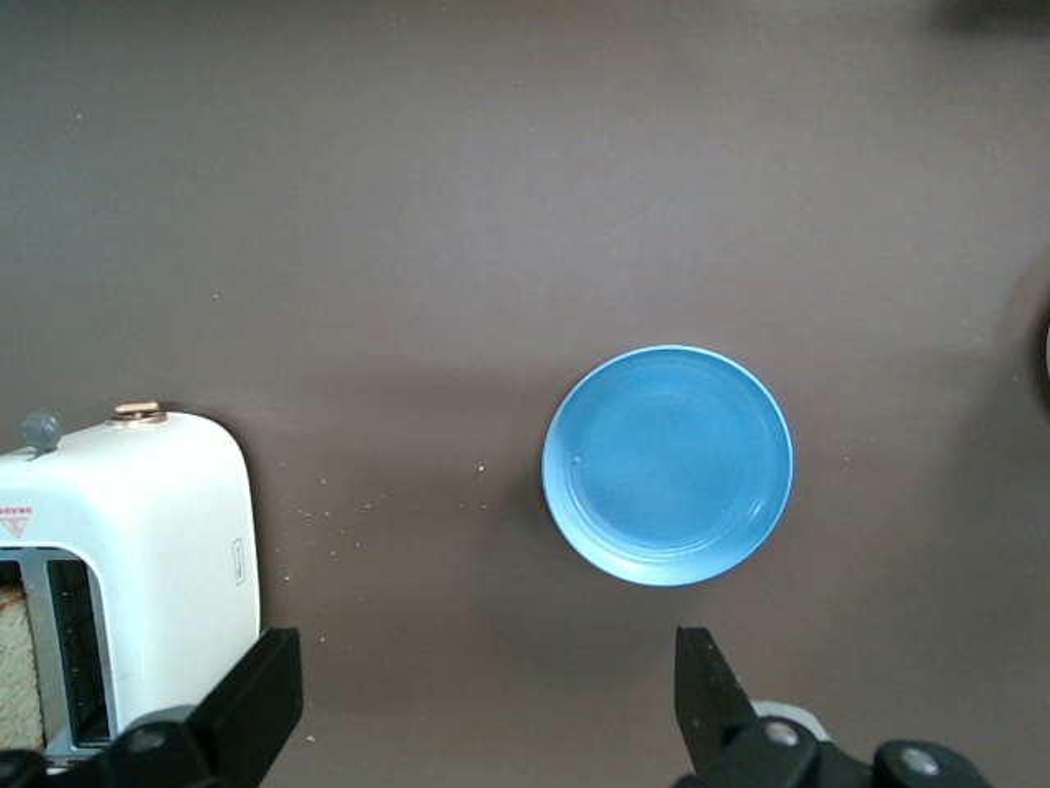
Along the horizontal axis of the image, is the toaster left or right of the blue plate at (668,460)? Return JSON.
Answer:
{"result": "left"}
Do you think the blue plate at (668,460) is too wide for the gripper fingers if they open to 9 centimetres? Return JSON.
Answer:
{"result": true}
